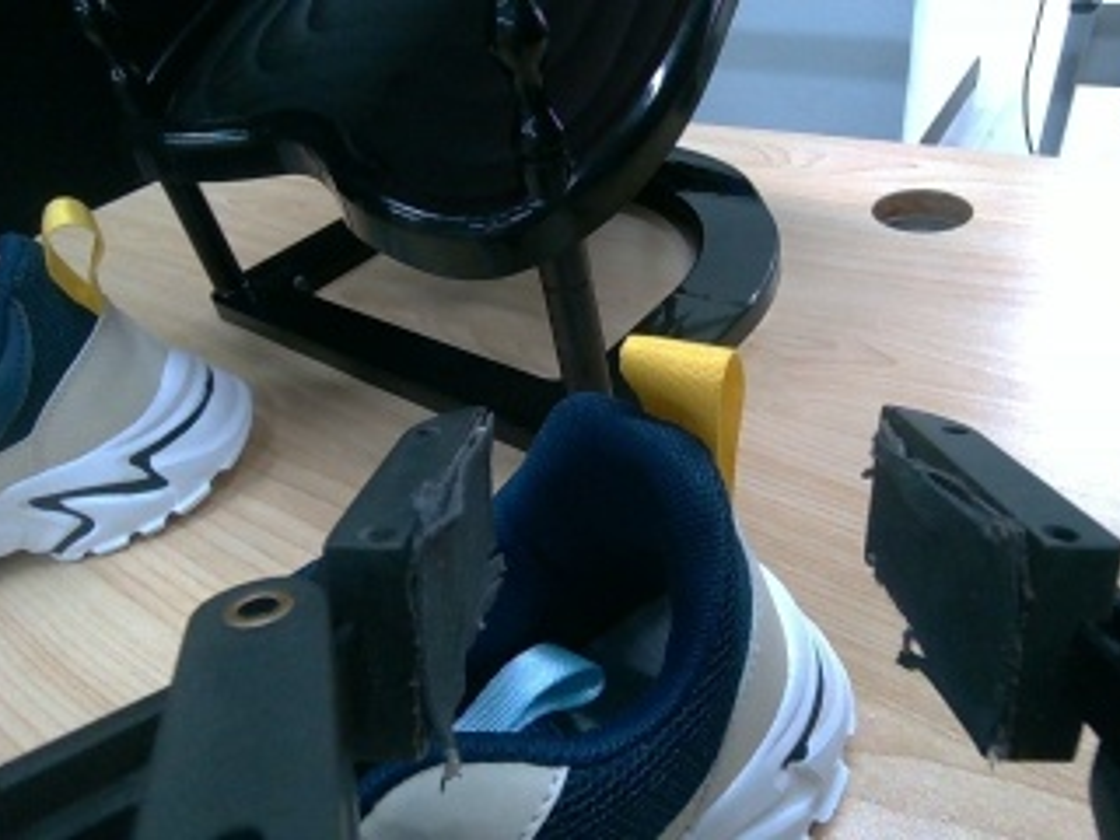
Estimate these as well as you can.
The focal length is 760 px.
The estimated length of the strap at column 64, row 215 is 3.2 cm.
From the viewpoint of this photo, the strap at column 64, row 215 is 24.7 cm away.
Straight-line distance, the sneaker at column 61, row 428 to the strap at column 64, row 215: 7.1 cm.
